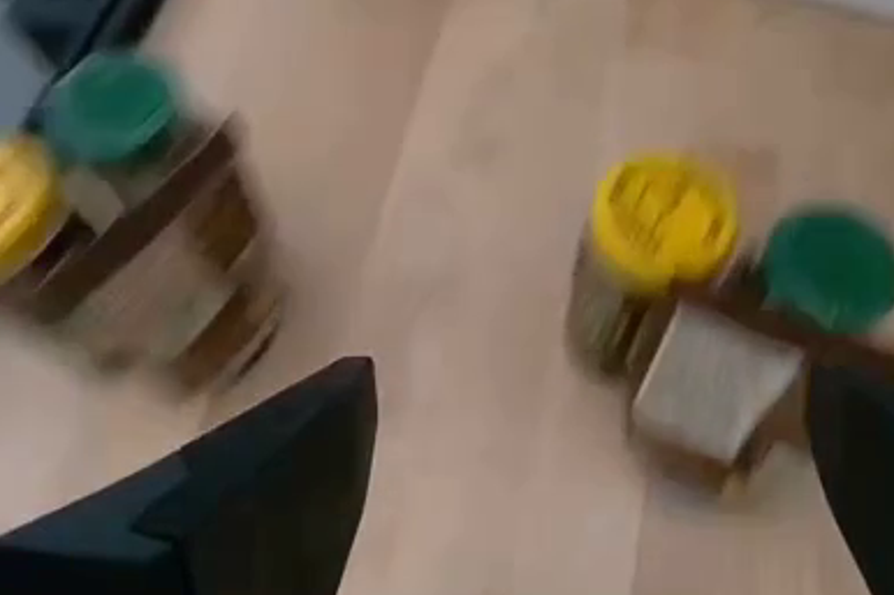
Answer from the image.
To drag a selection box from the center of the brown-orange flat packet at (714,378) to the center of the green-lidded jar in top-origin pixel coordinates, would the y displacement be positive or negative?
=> negative
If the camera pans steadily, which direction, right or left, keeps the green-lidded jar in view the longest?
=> right
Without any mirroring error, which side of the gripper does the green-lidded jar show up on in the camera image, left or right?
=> right
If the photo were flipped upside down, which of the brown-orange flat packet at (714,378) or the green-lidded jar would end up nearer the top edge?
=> the brown-orange flat packet
